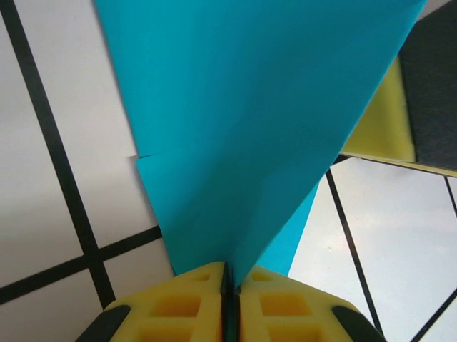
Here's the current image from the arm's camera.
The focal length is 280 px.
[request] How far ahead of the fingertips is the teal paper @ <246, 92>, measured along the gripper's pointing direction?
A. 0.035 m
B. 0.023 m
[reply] A.
